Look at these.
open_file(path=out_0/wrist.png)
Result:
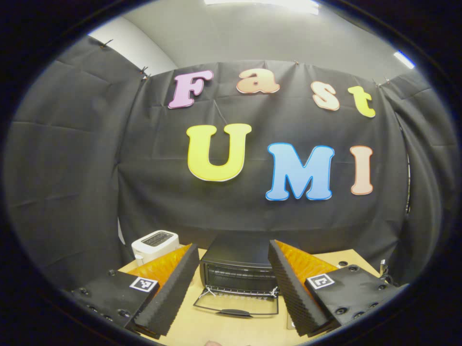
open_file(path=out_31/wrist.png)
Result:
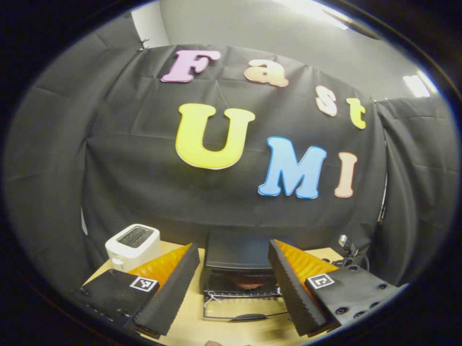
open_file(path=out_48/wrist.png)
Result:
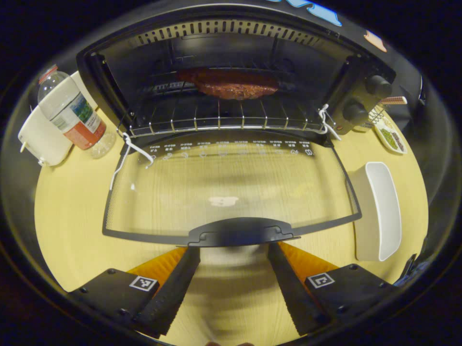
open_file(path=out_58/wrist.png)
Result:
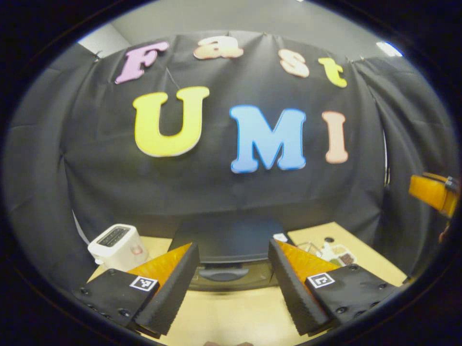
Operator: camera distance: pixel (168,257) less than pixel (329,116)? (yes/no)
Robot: Yes.
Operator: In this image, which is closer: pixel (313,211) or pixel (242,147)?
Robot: Pixel (242,147).
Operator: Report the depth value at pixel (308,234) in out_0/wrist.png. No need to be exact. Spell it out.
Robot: Seventy centimetres.
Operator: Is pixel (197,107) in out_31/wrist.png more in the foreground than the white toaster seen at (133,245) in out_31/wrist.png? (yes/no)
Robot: No.
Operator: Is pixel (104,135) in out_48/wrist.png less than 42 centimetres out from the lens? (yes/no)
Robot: Yes.
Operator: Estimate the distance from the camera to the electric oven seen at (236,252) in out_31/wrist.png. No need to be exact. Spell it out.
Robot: Forty-two centimetres.
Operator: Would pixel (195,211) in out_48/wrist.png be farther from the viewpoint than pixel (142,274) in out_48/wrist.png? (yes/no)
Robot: Yes.
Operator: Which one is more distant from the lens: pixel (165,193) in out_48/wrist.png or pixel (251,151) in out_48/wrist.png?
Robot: Pixel (251,151) in out_48/wrist.png.
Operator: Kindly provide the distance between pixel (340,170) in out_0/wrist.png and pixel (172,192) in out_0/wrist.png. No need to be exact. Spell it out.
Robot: Ninety-five centimetres.
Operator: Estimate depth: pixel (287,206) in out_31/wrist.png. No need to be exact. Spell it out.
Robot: Seventy-four centimetres.
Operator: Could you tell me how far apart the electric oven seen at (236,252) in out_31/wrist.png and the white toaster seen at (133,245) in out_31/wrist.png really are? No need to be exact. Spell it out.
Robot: Thirty-three centimetres.
